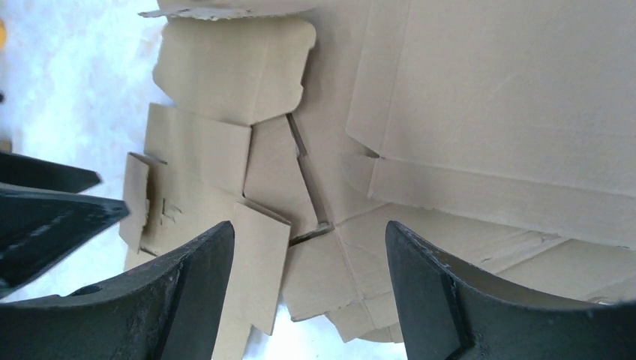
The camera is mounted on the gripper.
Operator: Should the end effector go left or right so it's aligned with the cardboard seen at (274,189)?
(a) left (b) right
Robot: (a)
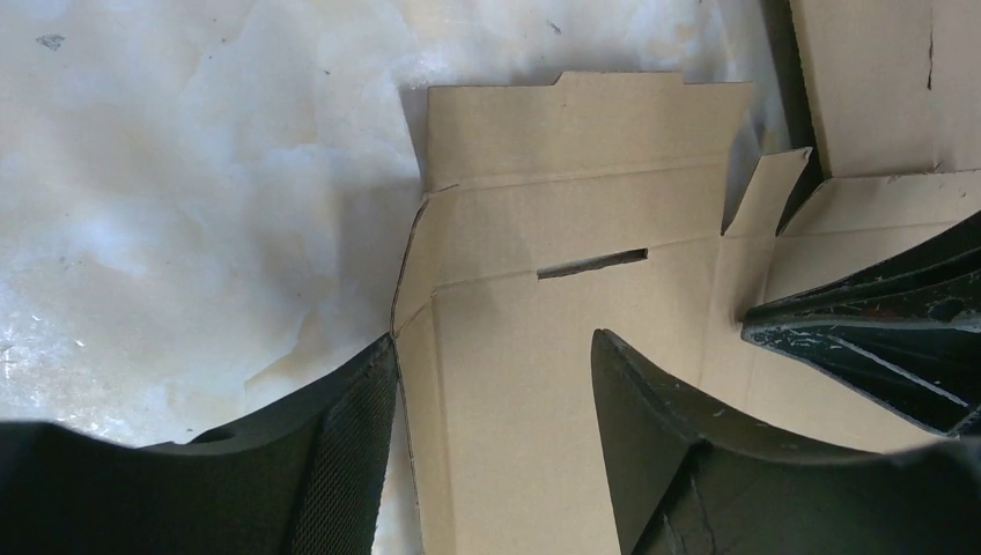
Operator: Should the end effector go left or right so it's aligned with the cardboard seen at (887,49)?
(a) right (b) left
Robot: (a)
